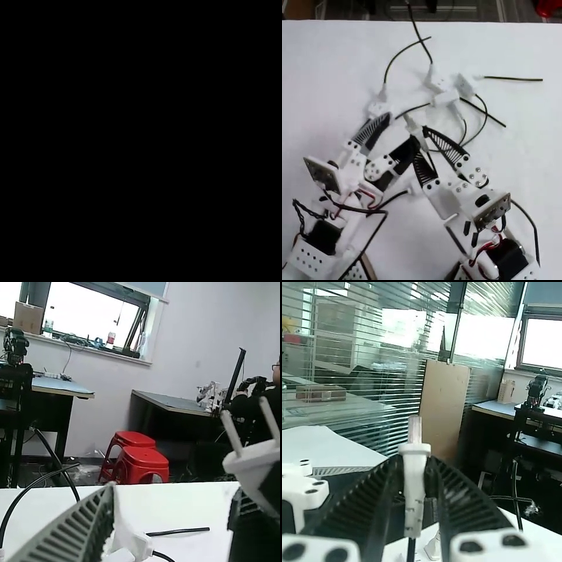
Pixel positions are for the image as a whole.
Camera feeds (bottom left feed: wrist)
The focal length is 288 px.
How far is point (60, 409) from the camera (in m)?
1.140
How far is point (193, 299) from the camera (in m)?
1.600
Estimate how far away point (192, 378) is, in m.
1.784
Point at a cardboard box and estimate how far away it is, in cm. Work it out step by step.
Location: (30, 317)
Edges: (26, 331), (30, 304)
Size in the image = sqrt((30 - 26)^2 + (331 - 304)^2) = 27 px
True size: about 11.3 cm
Distance = focal length * true size / size in the image = 288 * 11.3 / 27 = 120.5 cm
